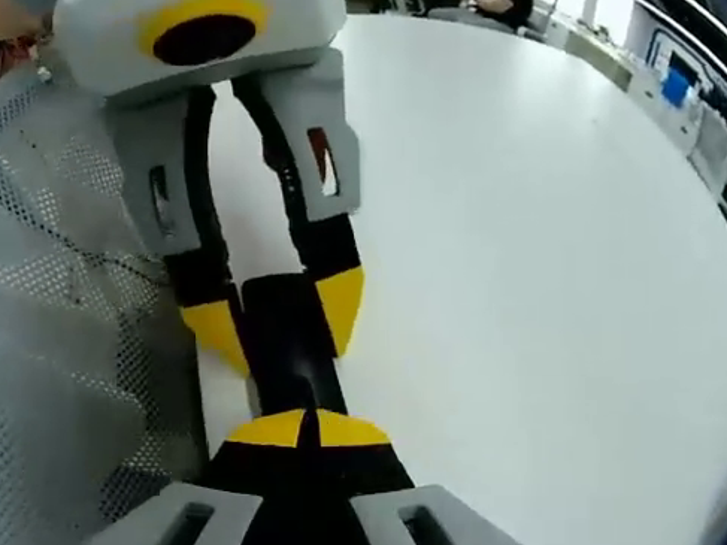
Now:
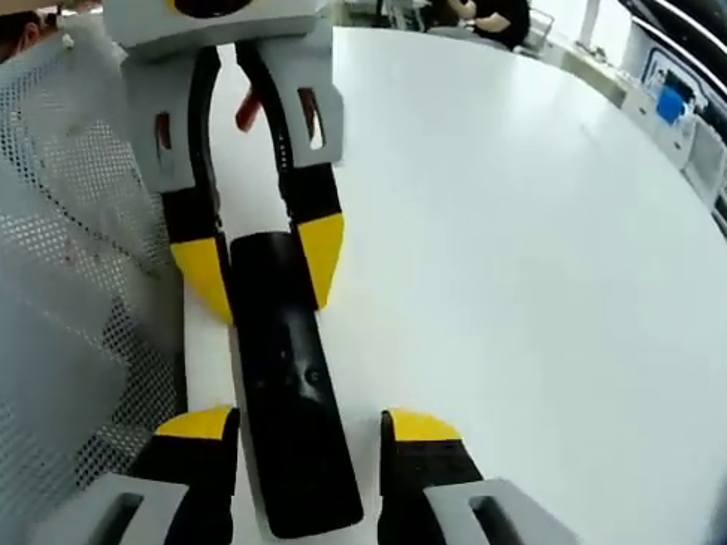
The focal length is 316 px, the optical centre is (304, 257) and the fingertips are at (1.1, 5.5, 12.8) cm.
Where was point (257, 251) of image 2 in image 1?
[271, 300]
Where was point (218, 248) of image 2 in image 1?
[230, 306]
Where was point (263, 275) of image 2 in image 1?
[279, 325]
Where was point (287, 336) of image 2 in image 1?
[308, 390]
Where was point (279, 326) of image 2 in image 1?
[299, 379]
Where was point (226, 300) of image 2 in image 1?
[241, 353]
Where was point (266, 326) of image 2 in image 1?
[286, 379]
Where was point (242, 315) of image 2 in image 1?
[260, 368]
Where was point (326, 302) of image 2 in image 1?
[345, 350]
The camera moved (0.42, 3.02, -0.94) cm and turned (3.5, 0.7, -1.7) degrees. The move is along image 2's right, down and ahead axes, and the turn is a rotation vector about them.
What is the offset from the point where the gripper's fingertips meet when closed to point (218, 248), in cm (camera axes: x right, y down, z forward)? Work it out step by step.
Same point in image 1: (230, 306)
Lens distortion: small
With the camera's turn undone = (230, 306) rotated by (-3.5, -0.7, 1.7) degrees = (223, 324)
Disparity in y = 324 - 248 = 76 px
Pixels from centre = 324 - 257 = 67 px
Depth = (focal length · move down - pixels from centre · move ahead) / disparity = (316 · 3.02 - 67 · (-0.94)) / 76 = (954.32 - (-62.98)) / 76 = 1017.3 / 76 = 13.4 cm
Right of the camera ≈ -3.8 cm
Down from the camera ≈ -0.4 cm
From the fingertips = (right, down, depth) - fingertips = (-3.8, -0.4, 13.4) - (1.1, 5.5, 12.8) = (-4.9, -5.9, 0.6) cm
Would closing now pinch that exact spot? no
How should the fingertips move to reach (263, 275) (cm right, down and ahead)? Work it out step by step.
Same point in image 1: (279, 325)
Lens distortion: small
With the camera's turn undone = (279, 325) rotated by (-3.5, -0.7, 1.7) degrees = (272, 345)
Disparity in y = 345 - 275 = 70 px
Pixels from centre = 345 - 257 = 88 px
Depth = (focal length · move down - pixels from centre · move ahead) / disparity = (316 · 3.02 - 88 · (-0.94)) / 70 = (954.32 - (-82.72)) / 70 = 1037.04 / 70 = 14.8 cm
Right of the camera = (x - centre x) · depth / focal length = (263 - 304) · 14.8 / 316 = -1.9 cm
Down from the camera = (y - centre y) · depth / focal length = (275 - 257) · 14.8 / 316 = 0.8 cm
From the fingertips = (right, down, depth) - fingertips = (-1.9, 0.8, 14.8) - (1.1, 5.5, 12.8) = (-3.0, -4.7, 2.0) cm
Would closing now pinch that exact spot? no
